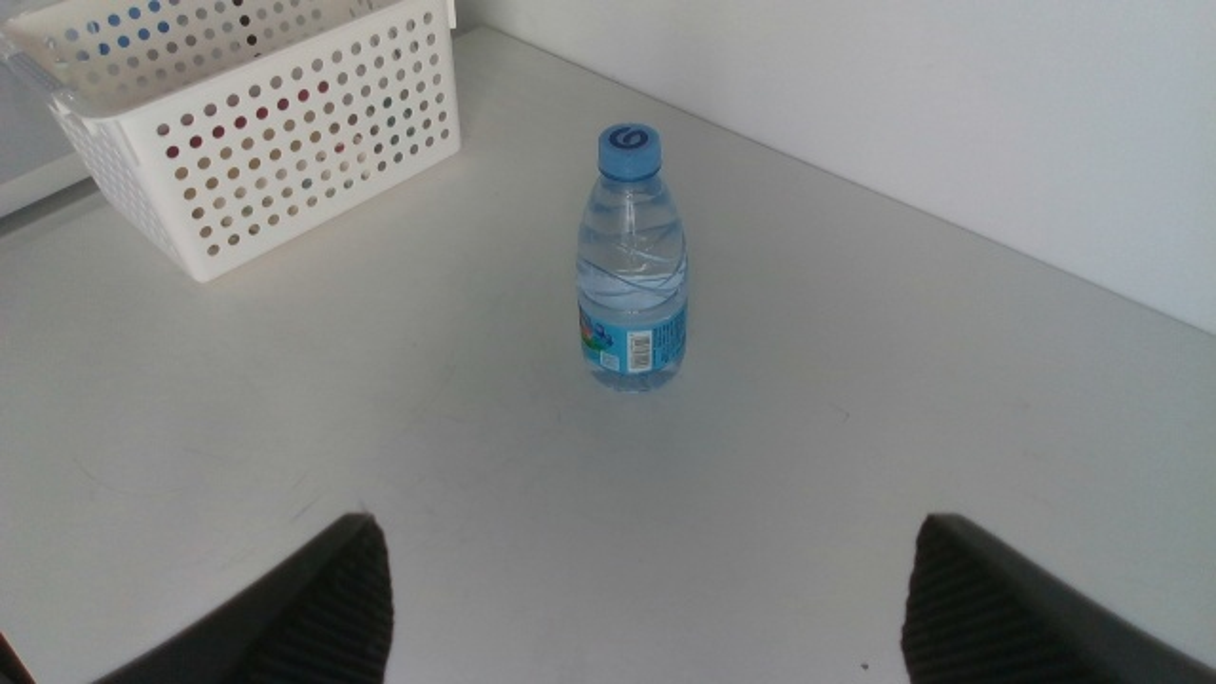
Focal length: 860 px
**Question:** Would a 5 inches slot accommodate the bottle at <631, 230> widthwise?
**Answer:** yes

